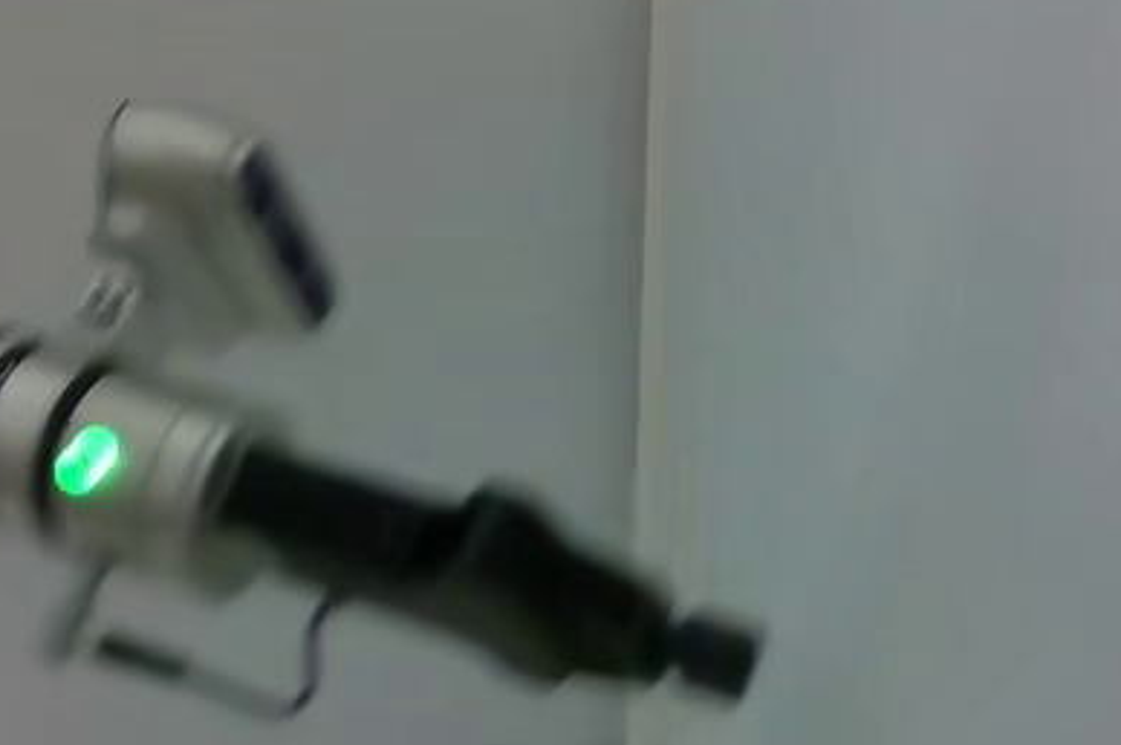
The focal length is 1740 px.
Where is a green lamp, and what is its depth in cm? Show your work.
Location: (88, 460)
Endpoints: (59, 489), (114, 434)
Apparent size = √((114 − 59)² + (489 − 434)²) = 78 px
Actual size ≈ 2.0 cm
Distance from the camera = focal length × actual size / apparent size = 1740 × 2.0 / 78 = 44.6 cm
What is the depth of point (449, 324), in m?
0.877
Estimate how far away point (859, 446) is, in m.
0.783
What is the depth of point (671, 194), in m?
0.903
